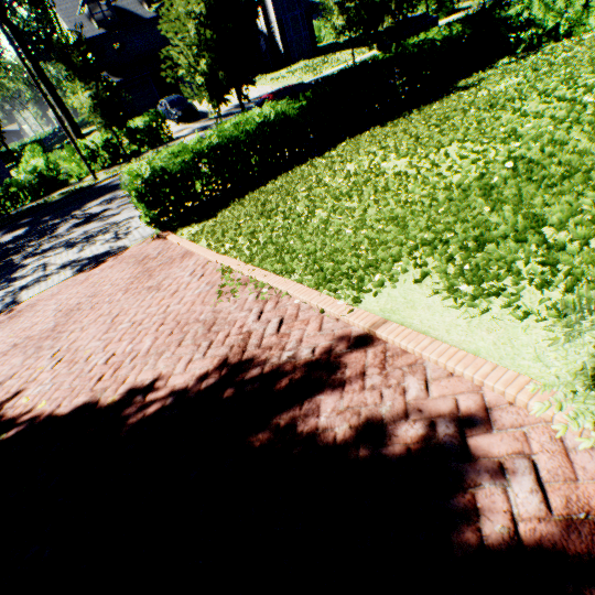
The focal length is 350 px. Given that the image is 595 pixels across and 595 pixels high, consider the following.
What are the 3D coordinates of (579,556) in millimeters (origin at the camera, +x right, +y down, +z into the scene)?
(1281, 1184, 1612)

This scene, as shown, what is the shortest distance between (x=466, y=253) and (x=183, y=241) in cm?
644

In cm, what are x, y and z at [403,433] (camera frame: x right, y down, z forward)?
(71, 92, 237)

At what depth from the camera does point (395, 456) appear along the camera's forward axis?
2.25 m

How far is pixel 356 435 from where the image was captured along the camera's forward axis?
2.47 metres

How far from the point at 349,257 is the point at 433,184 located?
2242 mm

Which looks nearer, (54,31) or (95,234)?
(95,234)

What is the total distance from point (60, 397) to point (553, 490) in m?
4.91

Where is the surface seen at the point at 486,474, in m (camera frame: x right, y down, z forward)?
(1.07, 1.00, 2.00)

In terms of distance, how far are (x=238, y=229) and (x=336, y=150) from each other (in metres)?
5.13

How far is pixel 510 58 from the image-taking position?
518 inches

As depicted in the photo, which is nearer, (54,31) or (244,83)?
(244,83)

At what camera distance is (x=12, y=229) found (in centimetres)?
1665

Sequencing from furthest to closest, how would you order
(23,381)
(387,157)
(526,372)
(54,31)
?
1. (54,31)
2. (387,157)
3. (23,381)
4. (526,372)

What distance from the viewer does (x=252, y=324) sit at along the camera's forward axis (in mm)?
4124

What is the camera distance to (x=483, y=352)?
2.72m

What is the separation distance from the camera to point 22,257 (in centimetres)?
1229

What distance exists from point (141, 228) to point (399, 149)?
7721mm

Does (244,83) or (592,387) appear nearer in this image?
(592,387)

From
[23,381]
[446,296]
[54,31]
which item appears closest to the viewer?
[446,296]

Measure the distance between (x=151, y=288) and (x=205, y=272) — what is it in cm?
117

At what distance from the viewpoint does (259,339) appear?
12.5 ft

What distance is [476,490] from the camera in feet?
6.40
